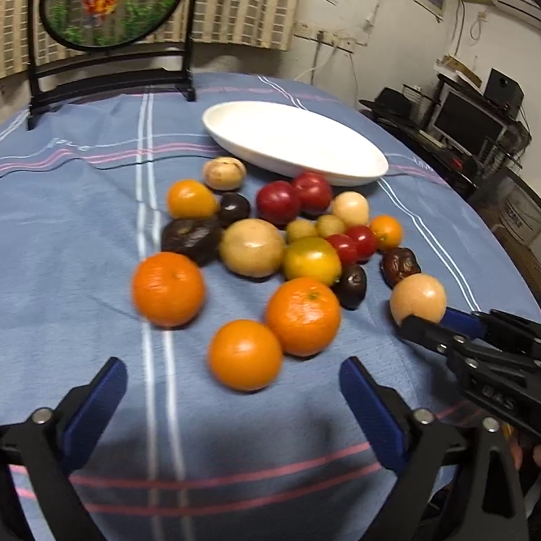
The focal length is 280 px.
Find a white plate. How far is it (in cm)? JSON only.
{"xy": [285, 140], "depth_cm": 35.4}
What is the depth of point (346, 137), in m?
0.368
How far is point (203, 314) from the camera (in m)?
0.171
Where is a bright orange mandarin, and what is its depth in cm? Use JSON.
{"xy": [245, 352], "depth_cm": 12.7}
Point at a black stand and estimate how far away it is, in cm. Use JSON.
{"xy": [129, 79], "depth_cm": 43.4}
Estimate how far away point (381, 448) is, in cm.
6.7
